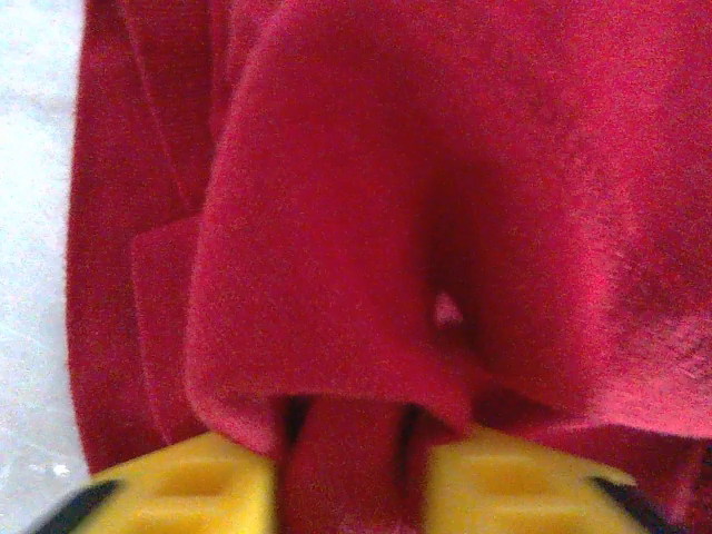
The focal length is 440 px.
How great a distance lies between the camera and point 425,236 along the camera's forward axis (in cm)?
7.0

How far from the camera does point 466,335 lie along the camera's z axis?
7.5 cm

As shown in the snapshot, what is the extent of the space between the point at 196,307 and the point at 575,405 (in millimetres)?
64

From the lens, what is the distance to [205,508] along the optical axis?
0.189 ft

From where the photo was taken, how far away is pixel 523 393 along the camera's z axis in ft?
0.24

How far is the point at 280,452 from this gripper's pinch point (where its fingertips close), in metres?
0.02

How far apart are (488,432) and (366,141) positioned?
0.179ft

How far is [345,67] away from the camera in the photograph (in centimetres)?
5.9

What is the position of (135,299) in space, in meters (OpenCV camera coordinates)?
(-0.041, 0.006, 0.084)

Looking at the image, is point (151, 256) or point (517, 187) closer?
point (517, 187)

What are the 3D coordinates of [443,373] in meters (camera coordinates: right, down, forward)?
(0.015, 0.017, 0.070)

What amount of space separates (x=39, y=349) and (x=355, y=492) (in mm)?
65

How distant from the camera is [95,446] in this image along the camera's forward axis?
0.282ft

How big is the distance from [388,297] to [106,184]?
0.188 ft

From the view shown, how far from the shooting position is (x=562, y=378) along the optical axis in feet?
0.23

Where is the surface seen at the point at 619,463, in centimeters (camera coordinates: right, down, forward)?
(5.3, 3.9, 8.5)

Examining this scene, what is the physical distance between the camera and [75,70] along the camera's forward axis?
0.253 ft

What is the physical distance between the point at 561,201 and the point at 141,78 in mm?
75

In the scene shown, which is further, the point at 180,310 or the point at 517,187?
the point at 180,310

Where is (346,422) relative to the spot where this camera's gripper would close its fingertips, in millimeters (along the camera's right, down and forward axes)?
(-1, -11, -23)

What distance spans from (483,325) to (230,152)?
4.9 cm

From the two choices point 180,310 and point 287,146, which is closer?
point 287,146

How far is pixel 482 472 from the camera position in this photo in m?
0.07

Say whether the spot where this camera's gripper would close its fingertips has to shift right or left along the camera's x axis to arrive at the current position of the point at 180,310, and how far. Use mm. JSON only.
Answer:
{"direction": "left", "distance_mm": 33}
